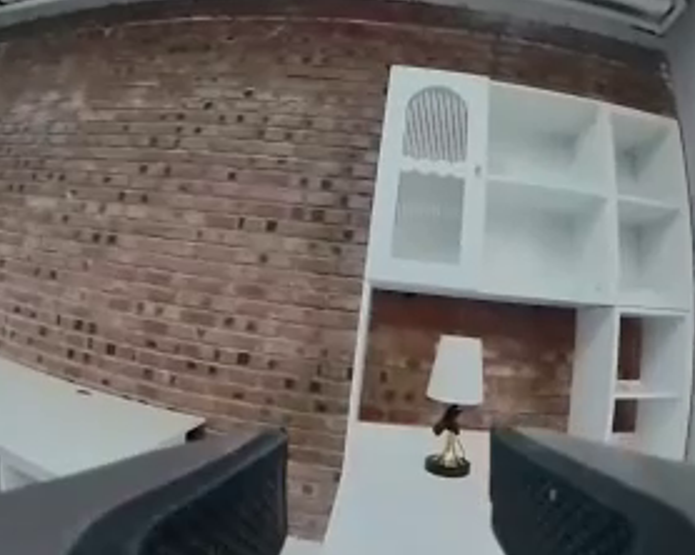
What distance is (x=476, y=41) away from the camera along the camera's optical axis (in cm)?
137.0

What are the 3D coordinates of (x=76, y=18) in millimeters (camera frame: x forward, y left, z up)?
(1624, 1559, 1382)

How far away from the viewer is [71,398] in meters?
1.201

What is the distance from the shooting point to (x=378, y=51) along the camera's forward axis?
1402 mm

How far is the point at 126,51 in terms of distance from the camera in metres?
1.539

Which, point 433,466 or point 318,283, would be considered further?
point 318,283

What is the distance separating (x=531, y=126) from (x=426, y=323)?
79.7 centimetres

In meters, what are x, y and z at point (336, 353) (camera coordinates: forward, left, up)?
(1.285, 0.040, -0.260)

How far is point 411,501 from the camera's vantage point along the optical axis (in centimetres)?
80.7

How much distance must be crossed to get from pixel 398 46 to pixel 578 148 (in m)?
0.844

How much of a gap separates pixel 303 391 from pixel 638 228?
4.397 ft

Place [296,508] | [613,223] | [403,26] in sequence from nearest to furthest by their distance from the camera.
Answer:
1. [613,223]
2. [296,508]
3. [403,26]

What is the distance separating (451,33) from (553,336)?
1311 millimetres

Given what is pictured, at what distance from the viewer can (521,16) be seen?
4.496 feet

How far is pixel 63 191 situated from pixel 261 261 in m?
1.013

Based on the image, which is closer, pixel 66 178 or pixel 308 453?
pixel 308 453

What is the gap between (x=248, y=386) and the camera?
1303mm

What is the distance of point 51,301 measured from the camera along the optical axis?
4.676 ft

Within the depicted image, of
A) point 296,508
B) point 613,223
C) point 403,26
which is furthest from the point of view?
point 403,26

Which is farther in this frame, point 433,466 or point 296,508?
point 296,508

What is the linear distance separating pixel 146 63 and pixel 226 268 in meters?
1.078

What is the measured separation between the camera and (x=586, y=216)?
106.7 centimetres

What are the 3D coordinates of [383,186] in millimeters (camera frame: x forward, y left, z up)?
(989, -95, 245)
